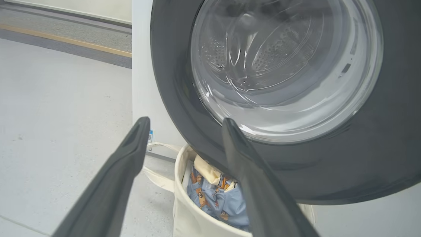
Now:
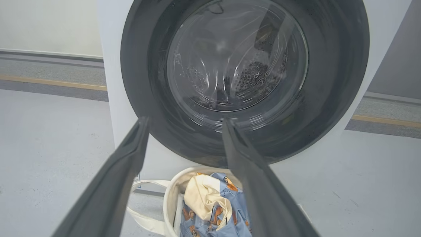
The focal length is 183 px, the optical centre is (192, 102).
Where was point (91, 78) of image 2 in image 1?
[108, 41]
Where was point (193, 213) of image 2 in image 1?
[201, 178]
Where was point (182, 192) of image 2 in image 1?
[191, 159]
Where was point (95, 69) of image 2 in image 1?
[113, 32]
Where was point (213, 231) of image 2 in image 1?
[221, 192]
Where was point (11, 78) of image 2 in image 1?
[30, 32]
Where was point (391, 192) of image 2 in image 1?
hidden
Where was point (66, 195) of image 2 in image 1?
[81, 148]
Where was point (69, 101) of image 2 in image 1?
[85, 62]
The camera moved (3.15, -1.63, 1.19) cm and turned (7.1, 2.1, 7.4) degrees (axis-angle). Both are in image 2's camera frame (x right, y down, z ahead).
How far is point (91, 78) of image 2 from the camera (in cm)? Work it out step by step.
In image 1: (108, 41)
Lens distortion: small
Corrected for the turn = (108, 41) rotated by (-7.1, -2.1, -7.4) degrees = (97, 76)
Parallax in x = 97 − 91 = 6 px, too small to triangulate
Estimated depth ≈ 113.7 cm
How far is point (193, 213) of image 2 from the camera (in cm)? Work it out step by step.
In image 1: (201, 178)
Lens distortion: small
Corrected for the turn = (201, 178) rotated by (-7.1, -2.1, -7.4) degrees = (206, 204)
Parallax in x = 206 − 193 = 13 px
Pixels from centre = 206 − 192 = 14 px
Depth = (focal length × move right − pixels from centre × move ahead) ÷ parallax = (183 × 3.15 − 14 × 1.19) ÷ 13 = (576.45 − 16.66) ÷ 13 = 559.79 ÷ 13 = 43.1 cm
